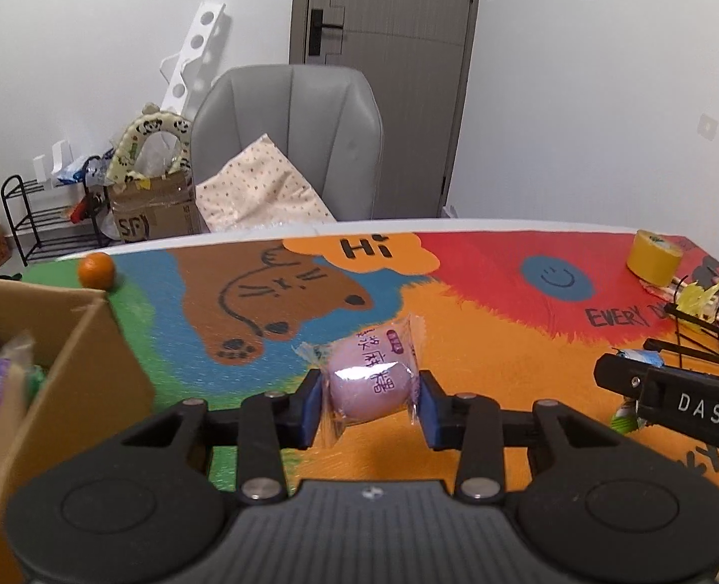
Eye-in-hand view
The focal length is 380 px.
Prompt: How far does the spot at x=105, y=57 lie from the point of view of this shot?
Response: 118 cm

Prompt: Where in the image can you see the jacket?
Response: I can't find the jacket in this picture.

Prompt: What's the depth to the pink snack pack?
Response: 14 cm

